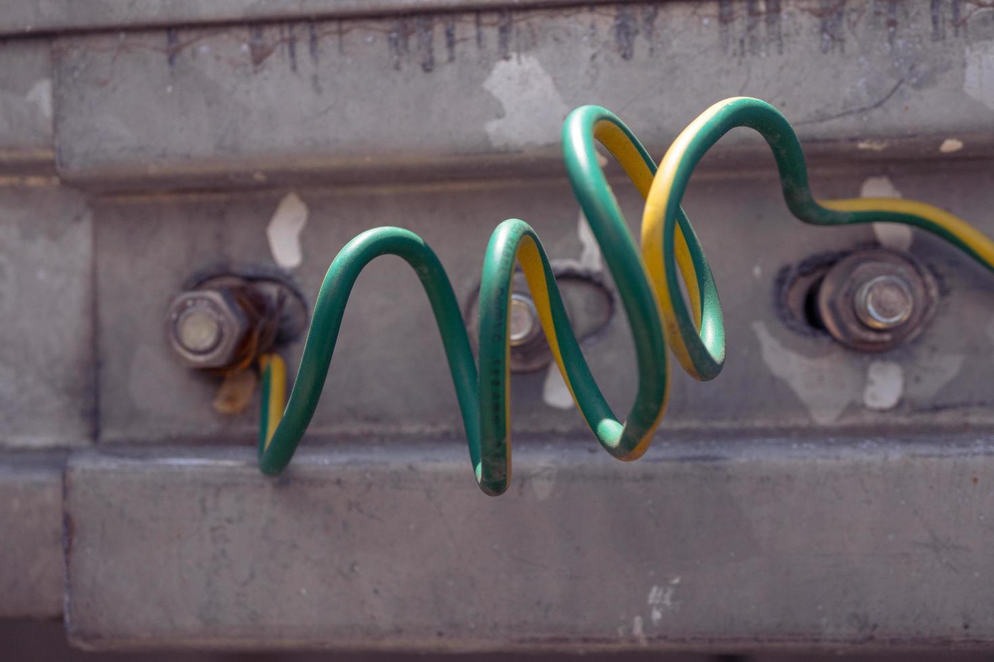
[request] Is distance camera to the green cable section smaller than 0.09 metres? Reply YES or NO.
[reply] NO
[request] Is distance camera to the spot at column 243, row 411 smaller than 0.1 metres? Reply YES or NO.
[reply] NO
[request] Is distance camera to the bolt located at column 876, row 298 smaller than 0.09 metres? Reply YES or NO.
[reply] NO
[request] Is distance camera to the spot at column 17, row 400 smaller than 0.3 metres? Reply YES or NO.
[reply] YES
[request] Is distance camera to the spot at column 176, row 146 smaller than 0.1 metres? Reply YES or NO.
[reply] NO
